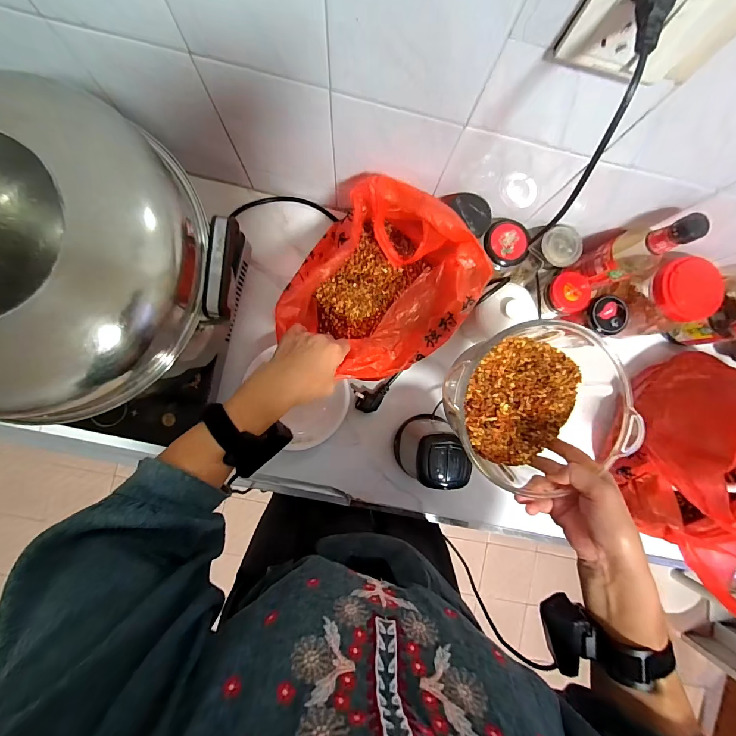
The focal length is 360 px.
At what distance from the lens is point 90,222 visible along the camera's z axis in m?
0.309

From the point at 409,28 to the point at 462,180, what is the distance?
21.5cm

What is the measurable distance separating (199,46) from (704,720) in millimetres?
2630

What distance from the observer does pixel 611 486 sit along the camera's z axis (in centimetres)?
33.6

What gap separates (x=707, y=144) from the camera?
0.355m

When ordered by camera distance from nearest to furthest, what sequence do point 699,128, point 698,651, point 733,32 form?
point 733,32 < point 699,128 < point 698,651

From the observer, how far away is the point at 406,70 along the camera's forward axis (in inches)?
13.30

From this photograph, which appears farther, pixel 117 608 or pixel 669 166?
pixel 669 166

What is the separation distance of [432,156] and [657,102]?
0.224 metres

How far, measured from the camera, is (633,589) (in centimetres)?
31.1

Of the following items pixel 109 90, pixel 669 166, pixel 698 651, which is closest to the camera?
pixel 669 166

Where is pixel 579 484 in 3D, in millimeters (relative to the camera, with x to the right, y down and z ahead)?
(201, 111, 339)

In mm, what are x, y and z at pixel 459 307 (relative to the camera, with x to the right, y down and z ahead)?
(120, -79, 469)

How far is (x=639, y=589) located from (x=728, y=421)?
38.0cm

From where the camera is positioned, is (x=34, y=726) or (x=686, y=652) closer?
(x=34, y=726)

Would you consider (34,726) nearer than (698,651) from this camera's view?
Yes

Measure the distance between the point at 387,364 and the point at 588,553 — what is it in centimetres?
30.4

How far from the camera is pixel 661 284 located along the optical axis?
53.6 cm

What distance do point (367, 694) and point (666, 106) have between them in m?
0.532

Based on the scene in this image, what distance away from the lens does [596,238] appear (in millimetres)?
547

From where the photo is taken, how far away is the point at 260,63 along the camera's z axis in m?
0.375

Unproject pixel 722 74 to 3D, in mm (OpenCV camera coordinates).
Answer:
(287, -237, 288)

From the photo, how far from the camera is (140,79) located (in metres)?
0.457
